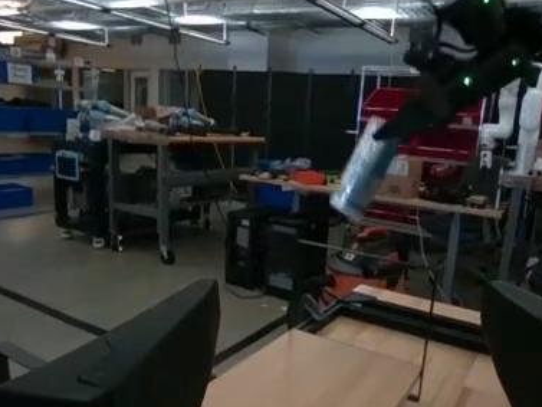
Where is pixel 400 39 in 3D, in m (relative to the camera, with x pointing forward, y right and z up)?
(4.944, 1.396, 1.759)

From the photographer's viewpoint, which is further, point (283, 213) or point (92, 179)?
point (92, 179)

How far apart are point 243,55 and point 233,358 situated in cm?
379.2

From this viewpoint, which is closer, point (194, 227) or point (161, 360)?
point (161, 360)

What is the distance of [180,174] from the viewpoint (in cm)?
378.1

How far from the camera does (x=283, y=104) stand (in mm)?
4745

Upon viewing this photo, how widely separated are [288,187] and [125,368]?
10.588 ft

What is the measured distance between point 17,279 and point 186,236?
4.917 feet

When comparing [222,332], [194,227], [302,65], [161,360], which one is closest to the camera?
[161,360]

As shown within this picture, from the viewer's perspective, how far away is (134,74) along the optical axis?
17.633 ft

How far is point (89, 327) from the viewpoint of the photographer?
2623 mm

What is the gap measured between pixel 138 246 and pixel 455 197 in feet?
8.66

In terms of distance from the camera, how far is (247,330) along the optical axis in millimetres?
2686

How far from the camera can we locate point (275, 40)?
521.1 cm

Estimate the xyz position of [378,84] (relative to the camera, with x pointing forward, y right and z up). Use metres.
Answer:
(4.674, 1.099, 1.206)

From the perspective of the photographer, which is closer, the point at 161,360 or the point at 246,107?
the point at 161,360

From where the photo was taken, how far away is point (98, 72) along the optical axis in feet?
17.69

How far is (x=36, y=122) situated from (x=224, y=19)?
2.30 meters

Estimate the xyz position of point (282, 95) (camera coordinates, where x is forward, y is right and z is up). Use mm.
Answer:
(4749, 130, 1081)

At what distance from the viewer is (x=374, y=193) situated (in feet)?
2.06

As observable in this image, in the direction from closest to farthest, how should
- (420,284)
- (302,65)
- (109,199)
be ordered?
(420,284) → (109,199) → (302,65)

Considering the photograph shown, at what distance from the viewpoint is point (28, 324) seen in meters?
2.63

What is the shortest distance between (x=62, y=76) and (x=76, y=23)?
62.1 cm
